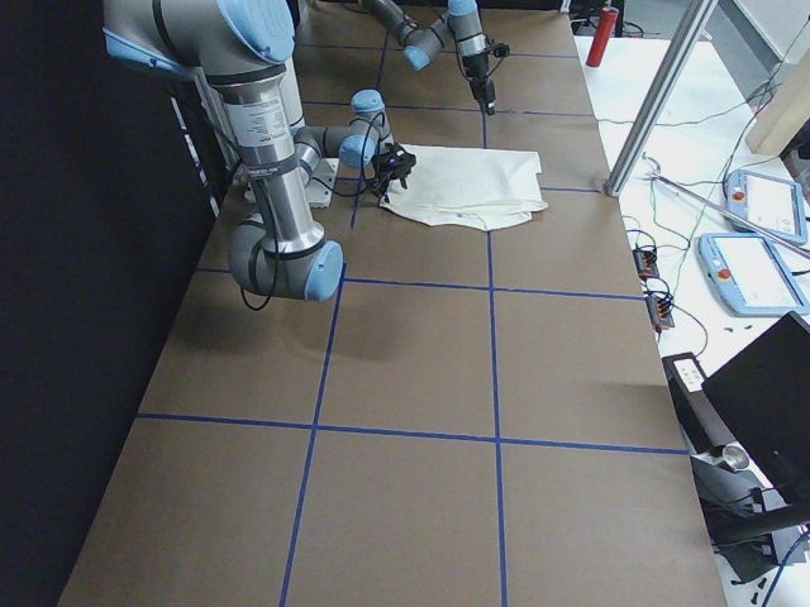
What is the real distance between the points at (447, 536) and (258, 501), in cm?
37.8
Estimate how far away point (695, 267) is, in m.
1.405
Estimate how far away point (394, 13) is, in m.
1.459
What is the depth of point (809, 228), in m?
1.472
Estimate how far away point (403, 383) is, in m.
1.078
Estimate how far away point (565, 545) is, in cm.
88.9
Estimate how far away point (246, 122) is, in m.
0.688
